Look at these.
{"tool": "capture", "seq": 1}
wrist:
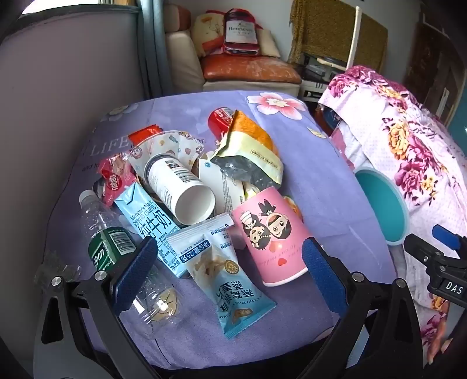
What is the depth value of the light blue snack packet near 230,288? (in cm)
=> Roughly 15.8cm.
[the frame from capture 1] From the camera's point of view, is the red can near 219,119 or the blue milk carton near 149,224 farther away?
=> The red can.
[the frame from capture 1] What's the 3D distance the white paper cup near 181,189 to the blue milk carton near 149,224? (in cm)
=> Roughly 5.7cm.
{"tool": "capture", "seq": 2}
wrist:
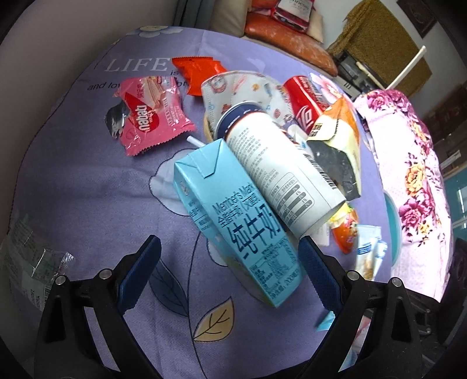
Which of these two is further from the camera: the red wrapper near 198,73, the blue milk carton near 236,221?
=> The red wrapper.
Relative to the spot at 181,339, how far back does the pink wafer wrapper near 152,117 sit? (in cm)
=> Roughly 5.2cm.
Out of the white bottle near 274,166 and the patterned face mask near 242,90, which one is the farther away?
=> The patterned face mask.
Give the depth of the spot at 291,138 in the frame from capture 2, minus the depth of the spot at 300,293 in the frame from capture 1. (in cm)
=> -5.8cm.
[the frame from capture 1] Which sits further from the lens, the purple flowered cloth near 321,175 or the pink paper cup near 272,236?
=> The purple flowered cloth.
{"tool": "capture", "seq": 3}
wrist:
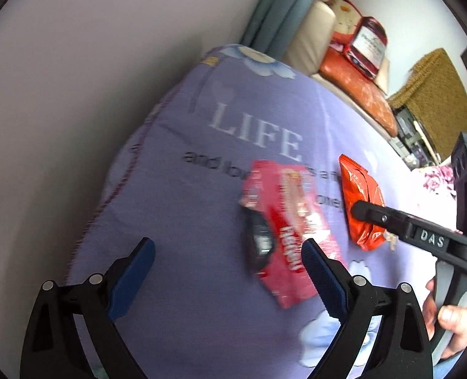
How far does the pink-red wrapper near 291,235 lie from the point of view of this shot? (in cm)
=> Roughly 14.8cm.
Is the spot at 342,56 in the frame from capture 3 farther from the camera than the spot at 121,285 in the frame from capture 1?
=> Yes.
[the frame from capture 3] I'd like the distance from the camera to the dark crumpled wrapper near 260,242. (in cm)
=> Roughly 13.8cm.
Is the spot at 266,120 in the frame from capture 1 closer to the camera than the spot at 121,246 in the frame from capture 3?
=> No.
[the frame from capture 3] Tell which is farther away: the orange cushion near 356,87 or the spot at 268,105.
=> The orange cushion near 356,87.
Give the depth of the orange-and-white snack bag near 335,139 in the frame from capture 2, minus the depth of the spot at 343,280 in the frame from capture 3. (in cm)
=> 8.3cm.
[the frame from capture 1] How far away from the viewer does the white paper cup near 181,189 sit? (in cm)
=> Roughly 15.3cm.
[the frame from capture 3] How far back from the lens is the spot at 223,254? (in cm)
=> Roughly 13.4cm.
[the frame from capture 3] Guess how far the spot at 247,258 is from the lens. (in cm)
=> Roughly 13.9cm.
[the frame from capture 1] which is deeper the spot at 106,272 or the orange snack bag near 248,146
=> The orange snack bag near 248,146.
